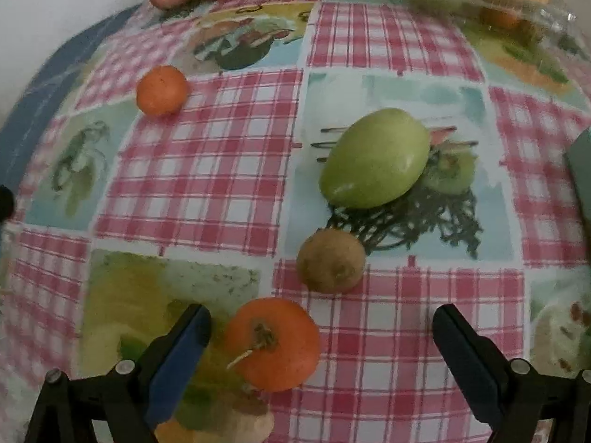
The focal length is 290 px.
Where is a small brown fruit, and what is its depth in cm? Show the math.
Pixel: (330, 264)
Edges: (298, 254), (364, 269)
Size in the image = √((364 − 298)² + (269 − 254)²) = 68 px
Physical size ≈ 2.6 cm
Depth = focal length × physical size / size in the image = 290 × 2.6 / 68 = 11.1 cm
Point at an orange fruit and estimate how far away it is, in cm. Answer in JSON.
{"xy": [162, 91], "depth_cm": 14.5}
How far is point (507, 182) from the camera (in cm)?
13.4
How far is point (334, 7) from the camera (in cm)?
20.3
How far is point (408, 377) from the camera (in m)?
0.106
